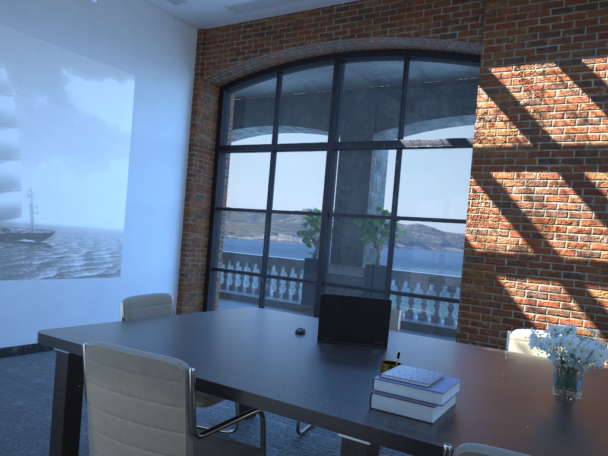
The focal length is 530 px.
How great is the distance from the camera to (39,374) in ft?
15.2

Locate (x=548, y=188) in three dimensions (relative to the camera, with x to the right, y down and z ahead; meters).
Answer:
(2.16, -0.53, 4.63)

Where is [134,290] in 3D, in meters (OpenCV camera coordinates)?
(-2.05, 0.50, 6.37)

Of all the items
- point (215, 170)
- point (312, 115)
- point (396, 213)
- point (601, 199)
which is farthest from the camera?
point (215, 170)

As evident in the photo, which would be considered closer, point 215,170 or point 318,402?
point 318,402

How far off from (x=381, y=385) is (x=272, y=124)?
17.8ft

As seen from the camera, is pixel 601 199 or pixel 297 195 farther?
pixel 297 195

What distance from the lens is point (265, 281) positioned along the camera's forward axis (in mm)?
6821

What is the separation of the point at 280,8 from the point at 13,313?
14.3 ft

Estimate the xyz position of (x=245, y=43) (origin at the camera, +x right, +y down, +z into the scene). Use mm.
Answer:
(-725, -2544, 6519)

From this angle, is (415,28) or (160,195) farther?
(160,195)

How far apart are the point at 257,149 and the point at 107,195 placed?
199cm

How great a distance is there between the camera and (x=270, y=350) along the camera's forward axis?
104 inches

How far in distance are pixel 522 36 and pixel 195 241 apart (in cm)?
451

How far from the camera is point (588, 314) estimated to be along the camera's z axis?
175 inches

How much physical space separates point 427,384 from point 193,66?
614 cm

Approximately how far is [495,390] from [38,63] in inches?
201

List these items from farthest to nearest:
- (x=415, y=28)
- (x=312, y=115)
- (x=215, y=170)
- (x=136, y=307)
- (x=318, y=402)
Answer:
(x=215, y=170)
(x=312, y=115)
(x=415, y=28)
(x=136, y=307)
(x=318, y=402)

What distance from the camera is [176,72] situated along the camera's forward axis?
21.8 feet

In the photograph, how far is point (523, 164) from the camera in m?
4.75

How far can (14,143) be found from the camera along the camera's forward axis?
501 cm

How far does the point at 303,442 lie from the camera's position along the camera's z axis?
3.59 meters

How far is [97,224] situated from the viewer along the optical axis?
231 inches
